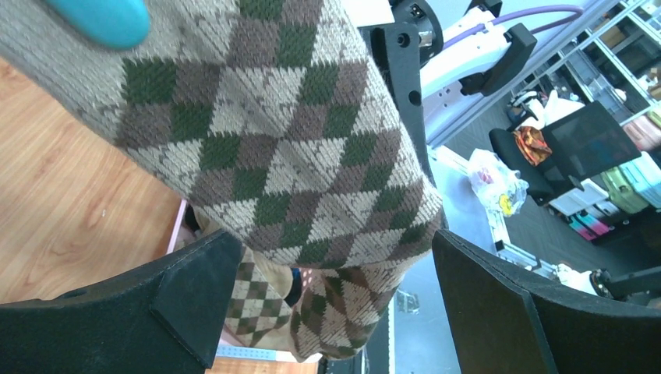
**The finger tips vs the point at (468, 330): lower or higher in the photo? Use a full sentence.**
The finger tips are higher in the photo.

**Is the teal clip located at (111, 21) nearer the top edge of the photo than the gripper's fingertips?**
Yes.

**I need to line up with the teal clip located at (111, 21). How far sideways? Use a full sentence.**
To line the gripper up with the teal clip located at (111, 21), it needs to move 5.3 centimeters left.

